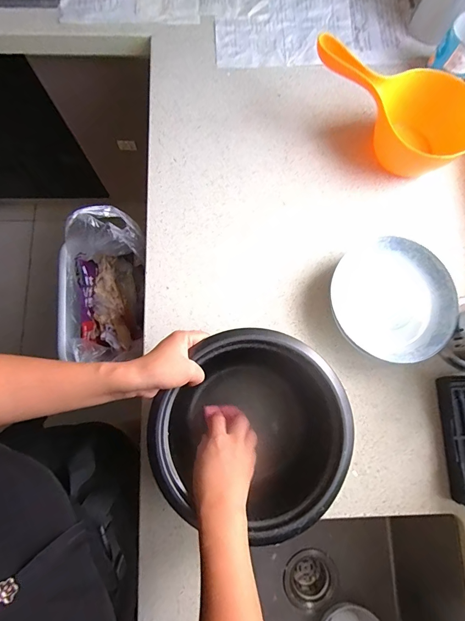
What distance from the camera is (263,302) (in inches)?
22.18

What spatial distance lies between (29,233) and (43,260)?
0.452 feet

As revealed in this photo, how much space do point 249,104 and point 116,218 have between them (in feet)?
1.058

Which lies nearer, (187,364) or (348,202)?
(187,364)

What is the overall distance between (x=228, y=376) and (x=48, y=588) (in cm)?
35.1

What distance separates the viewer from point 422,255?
0.553 metres

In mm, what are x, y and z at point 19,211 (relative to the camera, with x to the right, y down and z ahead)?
(-858, -397, 1395)

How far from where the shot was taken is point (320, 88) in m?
0.655

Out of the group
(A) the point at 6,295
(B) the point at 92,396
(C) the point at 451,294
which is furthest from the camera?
(A) the point at 6,295

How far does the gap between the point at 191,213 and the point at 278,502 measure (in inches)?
17.96

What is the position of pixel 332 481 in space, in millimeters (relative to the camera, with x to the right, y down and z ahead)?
(118, 202, 408)

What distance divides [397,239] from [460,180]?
20.6 cm

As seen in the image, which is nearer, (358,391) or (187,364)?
(187,364)

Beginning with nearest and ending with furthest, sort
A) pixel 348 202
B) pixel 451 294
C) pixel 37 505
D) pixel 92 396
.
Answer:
pixel 37 505 < pixel 92 396 < pixel 451 294 < pixel 348 202

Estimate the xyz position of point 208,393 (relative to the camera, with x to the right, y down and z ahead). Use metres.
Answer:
(-0.038, 0.129, 0.540)

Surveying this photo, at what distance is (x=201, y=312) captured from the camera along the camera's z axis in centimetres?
55.9

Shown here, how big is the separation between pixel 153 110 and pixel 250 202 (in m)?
0.257

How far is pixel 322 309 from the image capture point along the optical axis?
0.571 meters

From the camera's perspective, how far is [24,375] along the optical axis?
0.373 metres

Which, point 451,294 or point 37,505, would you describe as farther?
point 451,294

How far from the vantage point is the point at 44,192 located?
50.70 inches

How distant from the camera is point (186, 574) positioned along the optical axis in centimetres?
48.5

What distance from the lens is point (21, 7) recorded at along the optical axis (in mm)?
669
